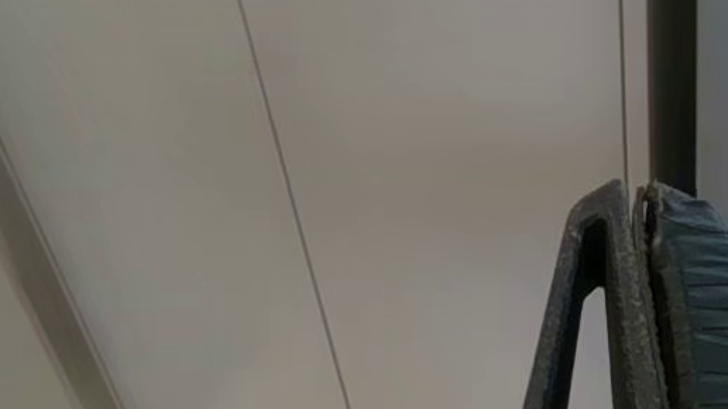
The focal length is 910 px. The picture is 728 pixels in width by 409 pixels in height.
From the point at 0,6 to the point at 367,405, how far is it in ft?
1.620

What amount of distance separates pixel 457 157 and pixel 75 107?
36.9cm

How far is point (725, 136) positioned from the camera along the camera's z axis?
54.3 centimetres

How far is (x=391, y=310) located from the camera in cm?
86.2

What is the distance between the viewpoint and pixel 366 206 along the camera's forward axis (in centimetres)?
81.0

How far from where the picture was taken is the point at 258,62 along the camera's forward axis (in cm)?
78.1

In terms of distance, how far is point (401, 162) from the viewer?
2.516ft

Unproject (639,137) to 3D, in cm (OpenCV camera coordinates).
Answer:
(20.5, -5.1, 65.8)

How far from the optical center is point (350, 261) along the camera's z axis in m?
0.851

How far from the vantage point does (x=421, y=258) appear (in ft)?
2.669

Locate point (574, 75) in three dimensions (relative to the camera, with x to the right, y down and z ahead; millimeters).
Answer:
(154, -95, 656)

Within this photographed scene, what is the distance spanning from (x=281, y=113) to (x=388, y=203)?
0.379 ft

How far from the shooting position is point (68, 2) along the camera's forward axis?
2.748 feet

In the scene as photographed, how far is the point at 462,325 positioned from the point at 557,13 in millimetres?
318

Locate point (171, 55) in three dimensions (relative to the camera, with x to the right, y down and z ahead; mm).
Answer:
(-154, -123, 817)

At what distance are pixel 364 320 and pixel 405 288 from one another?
6.7 cm

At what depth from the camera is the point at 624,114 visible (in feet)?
2.144
